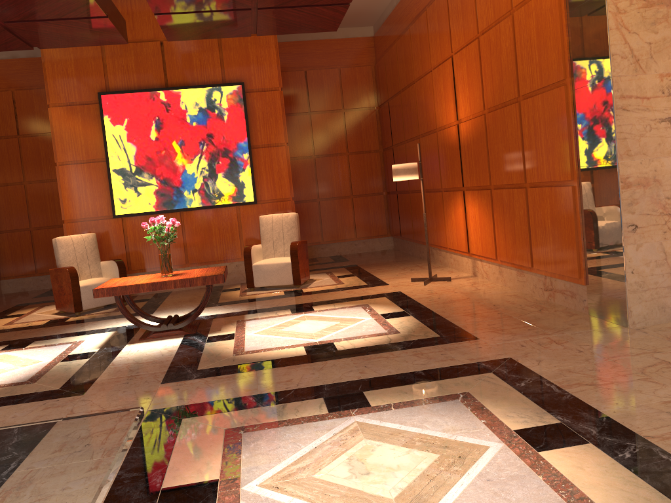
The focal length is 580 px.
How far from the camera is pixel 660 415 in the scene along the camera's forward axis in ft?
8.87

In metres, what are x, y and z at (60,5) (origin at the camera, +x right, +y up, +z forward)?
(-2.71, 2.20, 5.73)

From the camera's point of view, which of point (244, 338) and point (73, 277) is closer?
point (244, 338)

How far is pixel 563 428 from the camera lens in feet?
8.78

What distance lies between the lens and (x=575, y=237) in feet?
15.3

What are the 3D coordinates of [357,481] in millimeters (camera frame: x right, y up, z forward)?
(90, -1035, 2377)

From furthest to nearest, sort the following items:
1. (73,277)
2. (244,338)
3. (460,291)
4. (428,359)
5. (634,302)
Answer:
(73,277) → (460,291) → (244,338) → (634,302) → (428,359)

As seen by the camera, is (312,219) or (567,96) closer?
(567,96)

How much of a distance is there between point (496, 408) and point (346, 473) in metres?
0.95

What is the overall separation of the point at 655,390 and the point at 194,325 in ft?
13.4

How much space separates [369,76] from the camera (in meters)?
10.8

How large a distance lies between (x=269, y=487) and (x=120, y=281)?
12.2 ft

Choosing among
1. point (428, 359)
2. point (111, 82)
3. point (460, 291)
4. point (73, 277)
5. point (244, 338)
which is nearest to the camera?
point (428, 359)

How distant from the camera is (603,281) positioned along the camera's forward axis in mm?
4427

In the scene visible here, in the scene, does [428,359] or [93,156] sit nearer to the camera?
[428,359]

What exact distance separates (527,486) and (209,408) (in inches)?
74.5

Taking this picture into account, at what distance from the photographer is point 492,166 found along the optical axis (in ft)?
20.0

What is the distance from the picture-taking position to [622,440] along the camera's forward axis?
8.20 ft

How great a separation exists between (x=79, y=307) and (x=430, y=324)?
4484 millimetres

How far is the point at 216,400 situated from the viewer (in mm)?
3520

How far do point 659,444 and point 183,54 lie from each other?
7504 millimetres

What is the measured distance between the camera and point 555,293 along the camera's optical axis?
5181 millimetres

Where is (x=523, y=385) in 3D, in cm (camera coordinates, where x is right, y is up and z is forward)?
(105, -88, 326)
